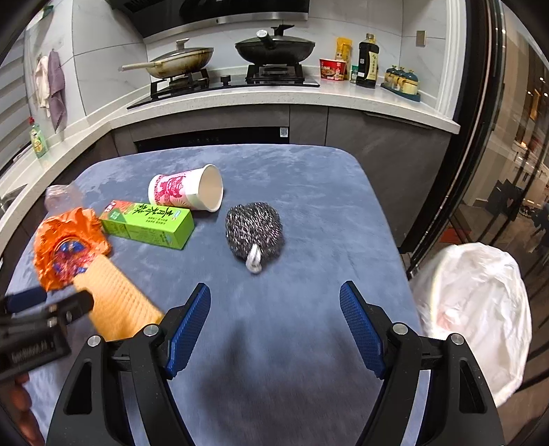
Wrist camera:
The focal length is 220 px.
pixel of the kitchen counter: (274, 98)
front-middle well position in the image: No front-middle well visible
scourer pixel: (255, 230)
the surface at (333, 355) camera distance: 0.15 m
